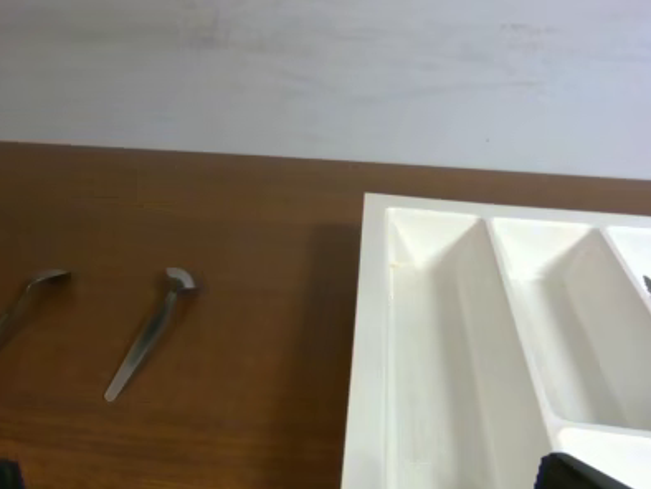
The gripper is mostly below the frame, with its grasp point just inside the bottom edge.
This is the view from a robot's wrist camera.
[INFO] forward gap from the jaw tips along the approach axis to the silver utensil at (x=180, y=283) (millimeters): 303
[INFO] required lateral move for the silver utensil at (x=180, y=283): left
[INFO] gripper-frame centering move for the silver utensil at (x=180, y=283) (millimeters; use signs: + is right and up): [-80, -101]
